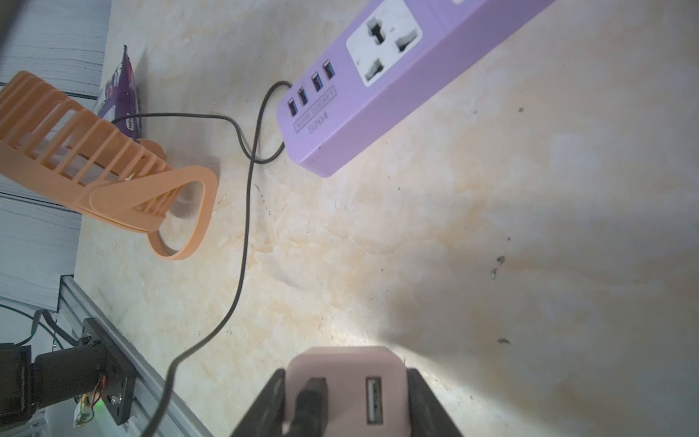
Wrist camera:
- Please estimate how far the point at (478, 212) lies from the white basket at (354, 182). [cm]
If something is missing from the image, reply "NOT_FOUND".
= NOT_FOUND
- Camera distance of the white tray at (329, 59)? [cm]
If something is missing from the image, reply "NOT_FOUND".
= NOT_FOUND
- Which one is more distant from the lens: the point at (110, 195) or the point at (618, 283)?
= point at (110, 195)
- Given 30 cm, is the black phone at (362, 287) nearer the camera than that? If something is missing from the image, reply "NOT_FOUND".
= NOT_FOUND
